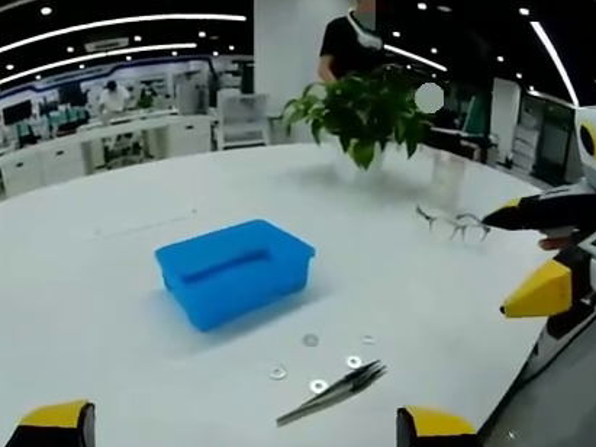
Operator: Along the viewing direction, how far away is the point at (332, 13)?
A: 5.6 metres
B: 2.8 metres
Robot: B
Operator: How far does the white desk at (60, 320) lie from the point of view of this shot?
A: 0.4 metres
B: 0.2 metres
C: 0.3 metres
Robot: C
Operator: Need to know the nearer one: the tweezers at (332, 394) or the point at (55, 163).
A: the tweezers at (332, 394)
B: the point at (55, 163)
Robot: A
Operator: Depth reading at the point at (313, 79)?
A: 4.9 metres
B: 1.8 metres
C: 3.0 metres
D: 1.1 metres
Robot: C
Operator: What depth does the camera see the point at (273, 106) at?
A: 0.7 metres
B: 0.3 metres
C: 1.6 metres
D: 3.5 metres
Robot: D
